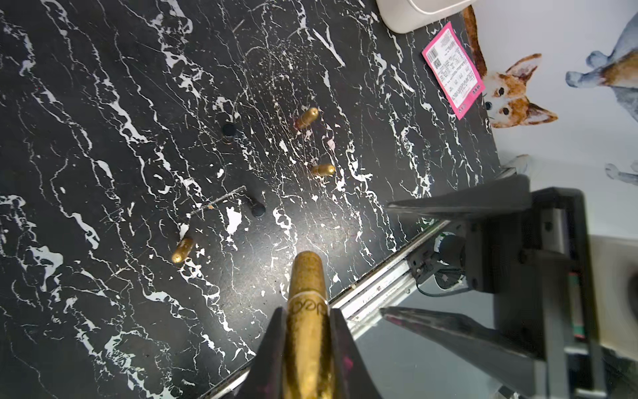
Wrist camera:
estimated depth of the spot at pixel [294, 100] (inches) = 15.4
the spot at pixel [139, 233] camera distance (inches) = 12.9
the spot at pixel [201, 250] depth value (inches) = 14.0
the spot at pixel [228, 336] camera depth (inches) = 14.9
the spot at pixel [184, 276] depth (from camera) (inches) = 13.8
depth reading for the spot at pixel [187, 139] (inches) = 13.4
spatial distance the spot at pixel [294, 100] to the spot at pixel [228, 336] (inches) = 15.6
